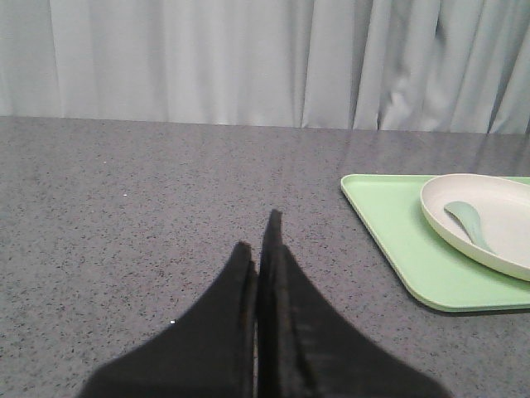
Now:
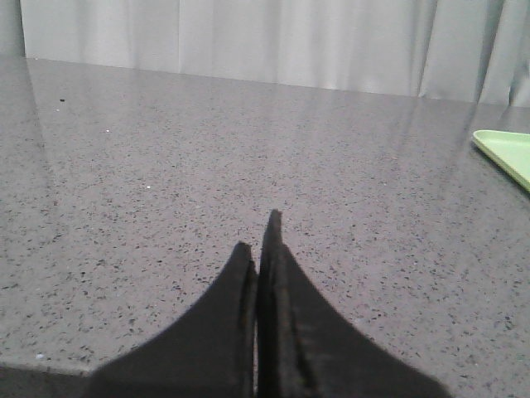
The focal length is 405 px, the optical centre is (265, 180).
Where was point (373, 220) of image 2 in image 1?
hidden
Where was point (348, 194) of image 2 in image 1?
hidden
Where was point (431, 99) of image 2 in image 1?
[312, 128]
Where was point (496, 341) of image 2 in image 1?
out of view
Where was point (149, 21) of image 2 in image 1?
[22, 66]
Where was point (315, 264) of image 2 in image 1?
hidden
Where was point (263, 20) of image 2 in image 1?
[147, 61]
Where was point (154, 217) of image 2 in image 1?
[36, 343]
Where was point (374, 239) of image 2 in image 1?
hidden
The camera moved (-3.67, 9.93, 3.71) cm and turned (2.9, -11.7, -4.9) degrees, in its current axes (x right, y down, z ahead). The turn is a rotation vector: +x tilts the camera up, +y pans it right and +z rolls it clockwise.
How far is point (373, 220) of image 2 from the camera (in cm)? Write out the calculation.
Match in image 1: hidden, so can't triangulate
Depth by eye: about 31.5 cm
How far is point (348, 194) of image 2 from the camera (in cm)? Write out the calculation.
Match in image 1: hidden, so can't triangulate
Depth by eye: about 35.4 cm
